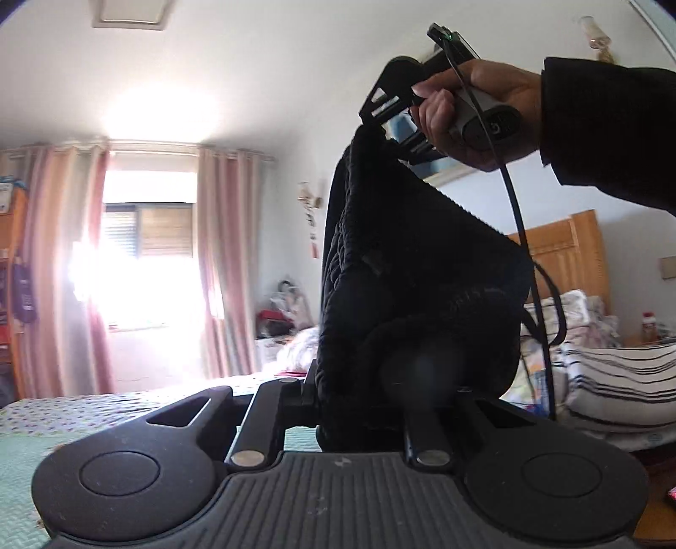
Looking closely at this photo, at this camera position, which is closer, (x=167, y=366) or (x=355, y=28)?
(x=355, y=28)

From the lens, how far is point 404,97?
0.249m

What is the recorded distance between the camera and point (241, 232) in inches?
104.95

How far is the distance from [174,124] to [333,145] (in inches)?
57.01

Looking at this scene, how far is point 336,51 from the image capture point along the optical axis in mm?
1777

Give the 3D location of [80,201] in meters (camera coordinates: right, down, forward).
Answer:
(-2.169, -0.739, 1.850)

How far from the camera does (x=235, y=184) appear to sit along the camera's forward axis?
2746 mm

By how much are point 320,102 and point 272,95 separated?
42.7 cm

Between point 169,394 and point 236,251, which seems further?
point 236,251

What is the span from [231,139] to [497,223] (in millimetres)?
2518

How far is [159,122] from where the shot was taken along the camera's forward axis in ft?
6.891

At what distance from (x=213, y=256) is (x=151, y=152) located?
4.032 ft

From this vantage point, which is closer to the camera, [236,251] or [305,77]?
[305,77]

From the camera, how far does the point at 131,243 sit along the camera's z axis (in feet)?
9.023

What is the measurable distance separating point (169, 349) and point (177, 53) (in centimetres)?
226.6

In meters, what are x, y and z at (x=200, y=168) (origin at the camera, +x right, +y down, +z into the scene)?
(-1.322, -1.133, 2.550)

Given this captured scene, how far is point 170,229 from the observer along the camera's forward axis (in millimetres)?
3002

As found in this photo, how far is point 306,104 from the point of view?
93.76 inches

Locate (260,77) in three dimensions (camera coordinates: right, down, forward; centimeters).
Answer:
(-61.7, -161.4, 192.2)

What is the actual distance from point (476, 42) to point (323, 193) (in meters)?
1.643

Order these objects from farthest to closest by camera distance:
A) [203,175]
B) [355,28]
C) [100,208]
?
1. [203,175]
2. [100,208]
3. [355,28]

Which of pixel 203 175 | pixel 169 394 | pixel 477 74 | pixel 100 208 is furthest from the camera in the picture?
pixel 203 175

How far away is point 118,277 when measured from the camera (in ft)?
8.257
